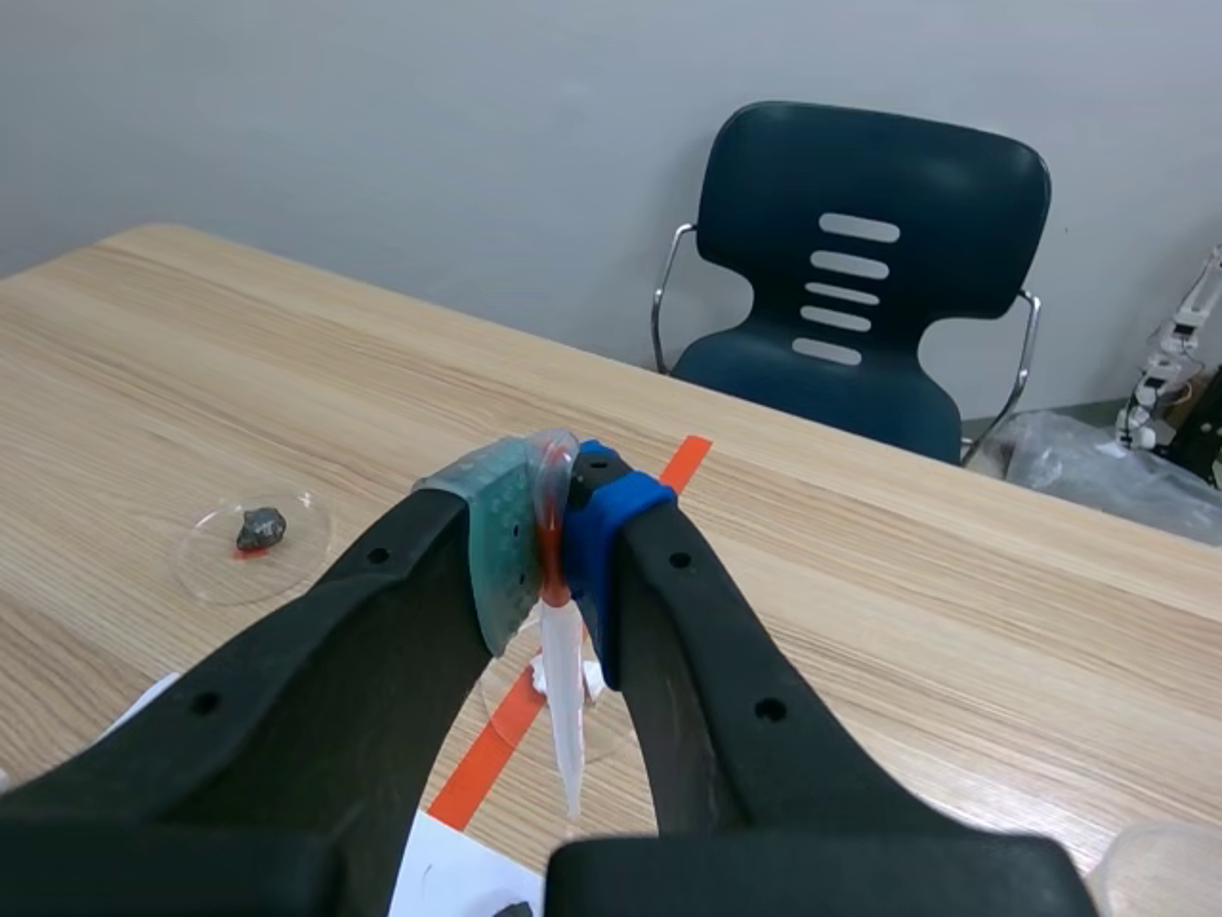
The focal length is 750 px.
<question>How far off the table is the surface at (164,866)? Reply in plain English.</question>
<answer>It's 31.9 cm up.</answer>
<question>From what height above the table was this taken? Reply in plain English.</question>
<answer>It's 36.4 cm up.</answer>
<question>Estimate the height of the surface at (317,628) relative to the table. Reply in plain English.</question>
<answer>Its height is 30.5 cm.</answer>
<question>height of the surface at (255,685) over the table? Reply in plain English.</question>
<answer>It's 30.8 cm up.</answer>
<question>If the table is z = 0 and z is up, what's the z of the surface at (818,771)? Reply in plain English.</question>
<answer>It's 30.9 cm up.</answer>
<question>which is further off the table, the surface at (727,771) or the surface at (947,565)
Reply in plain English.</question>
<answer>The surface at (727,771) is higher.</answer>
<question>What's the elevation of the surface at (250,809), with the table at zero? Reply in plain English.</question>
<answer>Its height is 30.5 cm.</answer>
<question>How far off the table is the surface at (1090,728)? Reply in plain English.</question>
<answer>Its height is 0.0 cm.</answer>
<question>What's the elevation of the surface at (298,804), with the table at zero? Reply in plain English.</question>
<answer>Its height is 29.9 cm.</answer>
